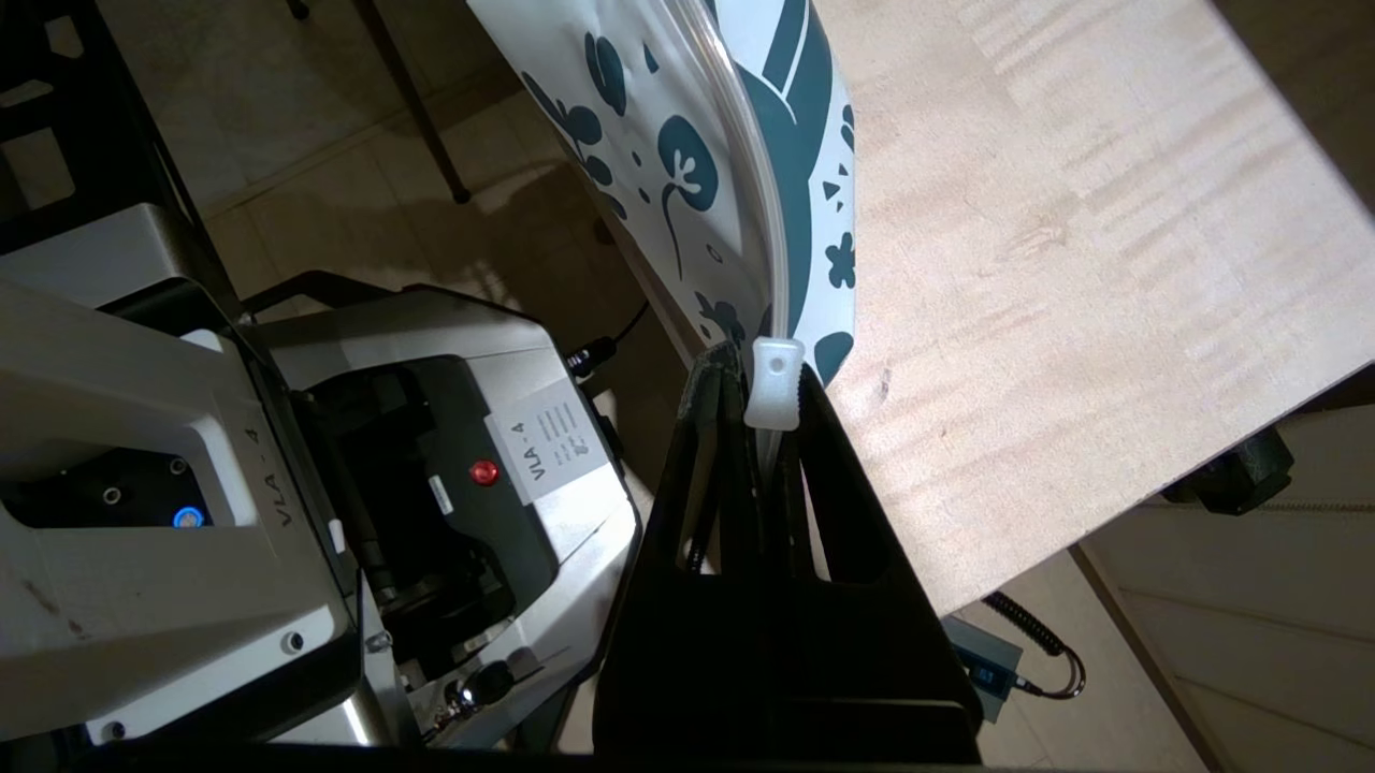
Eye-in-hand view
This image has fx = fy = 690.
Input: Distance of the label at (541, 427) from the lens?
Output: Approx. 72.0 cm
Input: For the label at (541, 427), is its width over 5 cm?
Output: Yes
